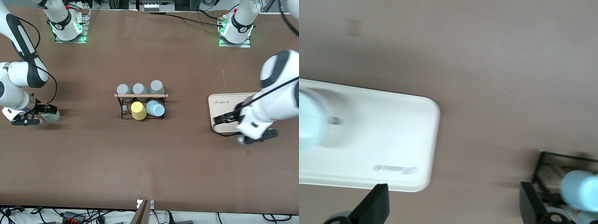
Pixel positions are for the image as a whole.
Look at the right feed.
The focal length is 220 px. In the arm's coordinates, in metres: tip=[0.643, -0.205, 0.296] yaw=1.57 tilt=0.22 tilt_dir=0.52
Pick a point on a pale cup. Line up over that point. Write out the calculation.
Pale cup: pixel (302, 121)
Spot straight below the gripper: (447, 92)
Error right in the picture ≈ -0.274 m
Error up in the picture ≈ -0.036 m
Picture right, in the arm's axes = (cos(yaw), sin(yaw)) = (cos(1.57), sin(1.57)) = (0.001, 1.000)
Picture up, in the arm's axes = (-sin(yaw), cos(yaw)) = (-1.000, 0.001)
Move = error right · picture right + error up · picture up = -0.274 · (0.001, 1.000) + (-0.036) · (-1.000, 0.001) = (0.036, -0.274) m
Goal = tip + move = (0.643, -0.205) + (0.036, -0.274) = (0.679, -0.479) m
Length of the move = √(0.036² + (-0.274)²) = 0.276 m
Lined up before moving (within 0.02 m)? 0.276 ≥ 0.02, so no
